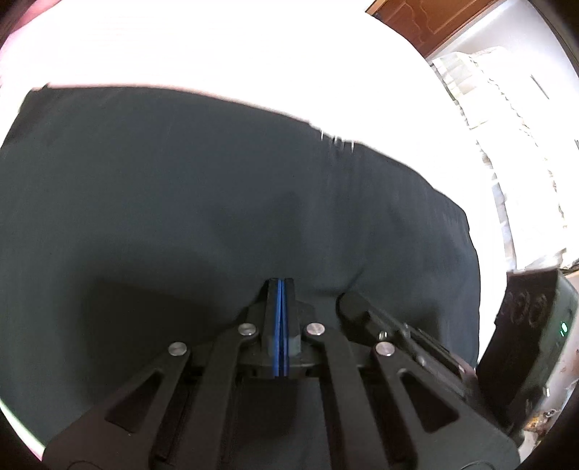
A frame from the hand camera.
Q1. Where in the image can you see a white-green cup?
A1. I don't see any white-green cup in this image.

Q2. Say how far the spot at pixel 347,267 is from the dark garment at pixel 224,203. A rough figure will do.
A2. 0.10 m

